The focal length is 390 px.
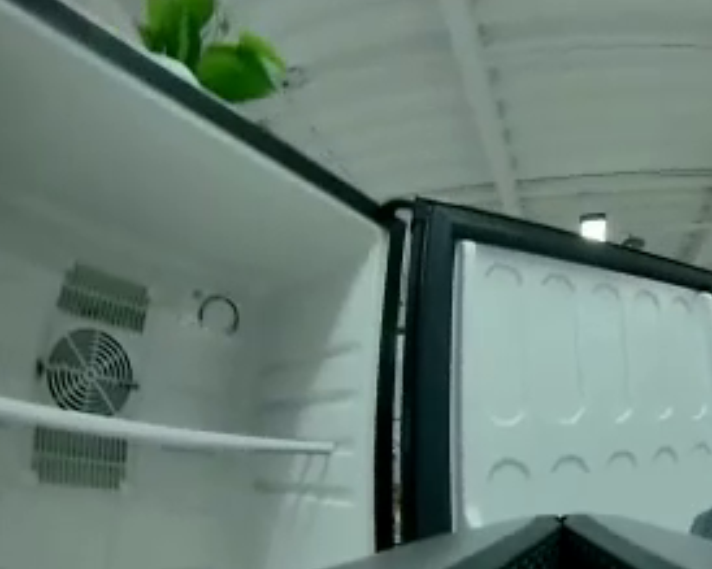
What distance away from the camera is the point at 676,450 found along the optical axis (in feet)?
0.845

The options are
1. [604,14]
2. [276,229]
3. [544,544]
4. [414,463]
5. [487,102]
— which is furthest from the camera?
[487,102]

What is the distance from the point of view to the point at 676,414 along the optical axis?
270 millimetres

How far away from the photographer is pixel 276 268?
0.473 m

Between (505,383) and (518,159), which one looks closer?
(505,383)

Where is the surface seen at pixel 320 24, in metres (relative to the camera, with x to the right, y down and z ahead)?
(-0.278, -1.329, 2.012)

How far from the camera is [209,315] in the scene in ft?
1.588

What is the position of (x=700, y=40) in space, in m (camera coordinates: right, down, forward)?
(1.549, -1.346, 1.302)

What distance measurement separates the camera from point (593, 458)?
0.879 feet

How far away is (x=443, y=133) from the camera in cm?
250.8

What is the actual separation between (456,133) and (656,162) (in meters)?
1.429

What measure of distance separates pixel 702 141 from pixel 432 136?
6.035ft

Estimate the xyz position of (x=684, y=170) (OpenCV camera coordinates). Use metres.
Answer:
(2.231, -0.919, 2.095)

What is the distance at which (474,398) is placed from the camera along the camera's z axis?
29.4 cm

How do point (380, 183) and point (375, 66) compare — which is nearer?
point (375, 66)

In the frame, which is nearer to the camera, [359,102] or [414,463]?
[414,463]

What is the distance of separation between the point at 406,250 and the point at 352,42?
2105 millimetres

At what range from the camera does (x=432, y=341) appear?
0.310 meters

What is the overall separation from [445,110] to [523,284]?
2.288m

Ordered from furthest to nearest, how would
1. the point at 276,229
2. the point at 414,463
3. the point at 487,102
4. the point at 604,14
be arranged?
the point at 487,102 → the point at 604,14 → the point at 276,229 → the point at 414,463

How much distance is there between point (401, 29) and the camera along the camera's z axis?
6.319 feet

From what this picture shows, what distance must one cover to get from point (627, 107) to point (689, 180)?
95.0 cm

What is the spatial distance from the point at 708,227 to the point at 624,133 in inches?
54.24
